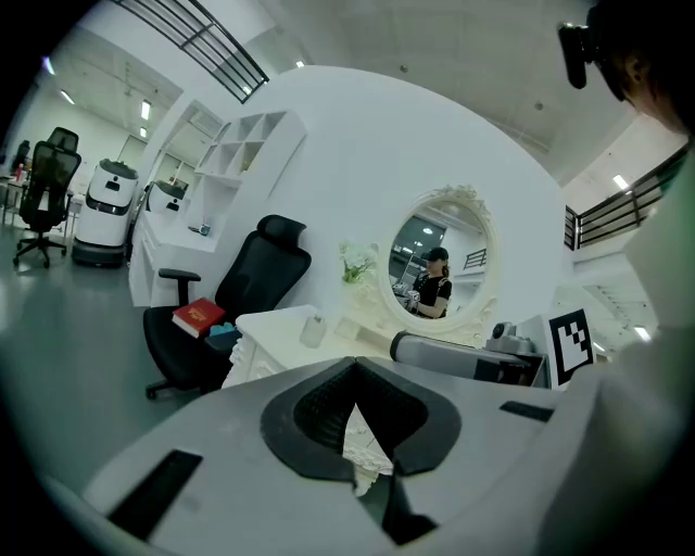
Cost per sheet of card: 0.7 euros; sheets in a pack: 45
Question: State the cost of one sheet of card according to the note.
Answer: One sheet of card costs 0.7 euros.

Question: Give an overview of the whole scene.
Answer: A gripper with dark jaws is in the foreground, facing a white dressing table with an ornate oval mirror that reflects a person in a dark cap. To the left are a black office chair with a book on it, white shelving and tall white machines on a grey-green floor. The room is a large, white-walled indoor space with ceiling lights and dark railings.

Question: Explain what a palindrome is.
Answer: A palindrome is a word or phrase that reads the same forwards and backwards, such as "level".

Question: Quick one: depth of the spot @ column 314, row 330, in centimeters?
Answer: 45.1 cm

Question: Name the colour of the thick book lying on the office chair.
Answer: Red

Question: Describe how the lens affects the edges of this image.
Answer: The wide fisheye lens bends straight lines and leaves the corners dark.

